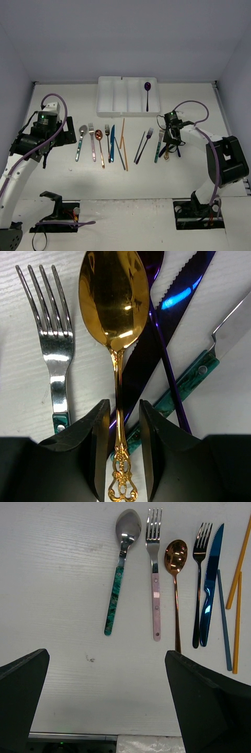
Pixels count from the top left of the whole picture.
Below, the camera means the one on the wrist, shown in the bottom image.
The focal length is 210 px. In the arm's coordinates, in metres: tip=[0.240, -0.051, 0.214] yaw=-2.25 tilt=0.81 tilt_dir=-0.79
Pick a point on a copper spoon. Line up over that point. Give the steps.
Copper spoon: pixel (175, 560)
Going straight down, the gripper lands at: (96, 631)
Gap right in the image ≈ 0.126 m
Gap up in the image ≈ 0.117 m
Image right, in the arm's axes = (cos(yaw), sin(yaw)) = (cos(-2.25), sin(-2.25)) = (-0.628, -0.778)
Image up, in the arm's axes = (-sin(yaw), cos(yaw)) = (0.778, -0.628)
Move = gap right * image right + gap up * image up = 0.126 * (-0.628, -0.778) + 0.117 * (0.778, -0.628) = (0.012, -0.172) m
Goal = tip + move = (0.240, -0.051) + (0.012, -0.172) = (0.252, -0.223) m
Length of the move = sqrt(0.012^2 + (-0.172)^2) = 0.172 m
Lined up to begin with (within 0.02 m)? 0.172 >= 0.02, so no
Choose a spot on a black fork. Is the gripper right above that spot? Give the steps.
Black fork: pixel (199, 585)
Going straight down, the gripper lands at: (96, 631)
Gap right in the image ≈ 0.179 m
Gap up in the image ≈ 0.080 m
Image right, in the arm's axes = (cos(yaw), sin(yaw)) = (cos(-2.25), sin(-2.25)) = (-0.628, -0.778)
Image up, in the arm's axes = (-sin(yaw), cos(yaw)) = (0.778, -0.628)
Move = gap right * image right + gap up * image up = 0.179 * (-0.628, -0.778) + 0.080 * (0.778, -0.628) = (-0.050, -0.190) m
Goal = tip + move = (0.240, -0.051) + (-0.050, -0.190) = (0.190, -0.241) m
Length of the move = sqrt((-0.050)^2 + (-0.190)^2) = 0.196 m
Lined up (within 0.02 m)? 0.196 >= 0.02, so no
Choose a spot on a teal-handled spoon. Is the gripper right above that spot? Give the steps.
Teal-handled spoon: pixel (117, 591)
Going straight down, the gripper lands at: (96, 631)
Gap right in the image ≈ 0.033 m
Gap up in the image ≈ 0.068 m
Image right, in the arm's axes = (cos(yaw), sin(yaw)) = (cos(-2.25), sin(-2.25)) = (-0.628, -0.778)
Image up, in the arm's axes = (-sin(yaw), cos(yaw)) = (0.778, -0.628)
Move = gap right * image right + gap up * image up = 0.033 * (-0.628, -0.778) + 0.068 * (0.778, -0.628) = (0.032, -0.068) m
Goal = tip + move = (0.240, -0.051) + (0.032, -0.068) = (0.272, -0.119) m
Length of the move = sqrt(0.032^2 + (-0.068)^2) = 0.075 m
Lined up (within 0.02 m)? 0.075 >= 0.02, so no
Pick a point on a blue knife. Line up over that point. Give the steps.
Blue knife: pixel (211, 585)
Going straight down, the gripper lands at: (96, 631)
Gap right in the image ≈ 0.201 m
Gap up in the image ≈ 0.081 m
Image right, in the arm's axes = (cos(yaw), sin(yaw)) = (cos(-2.25), sin(-2.25)) = (-0.628, -0.778)
Image up, in the arm's axes = (-sin(yaw), cos(yaw)) = (0.778, -0.628)
Move = gap right * image right + gap up * image up = 0.201 * (-0.628, -0.778) + 0.081 * (0.778, -0.628) = (-0.063, -0.207) m
Goal = tip + move = (0.240, -0.051) + (-0.063, -0.207) = (0.177, -0.258) m
Length of the move = sqrt((-0.063)^2 + (-0.207)^2) = 0.216 m
Lined up to begin with (within 0.02 m)? 0.216 >= 0.02, so no
